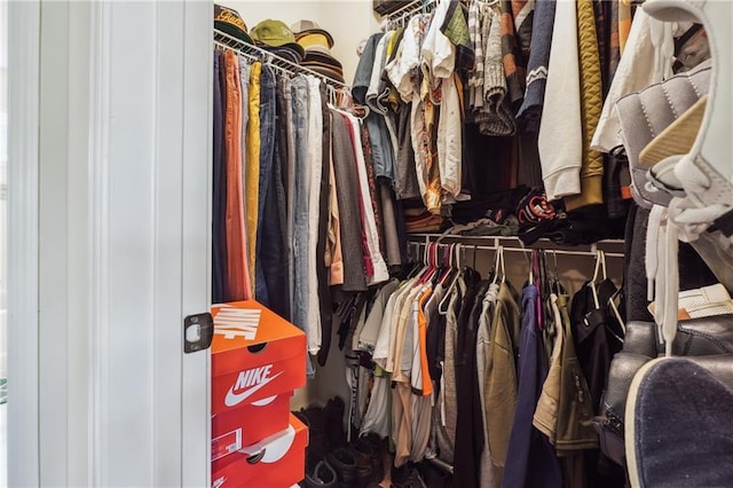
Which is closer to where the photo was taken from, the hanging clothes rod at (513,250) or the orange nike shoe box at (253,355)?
the orange nike shoe box
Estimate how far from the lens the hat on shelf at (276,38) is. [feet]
about 5.4 ft
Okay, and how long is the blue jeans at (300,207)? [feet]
about 3.5 ft
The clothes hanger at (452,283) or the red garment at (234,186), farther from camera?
the clothes hanger
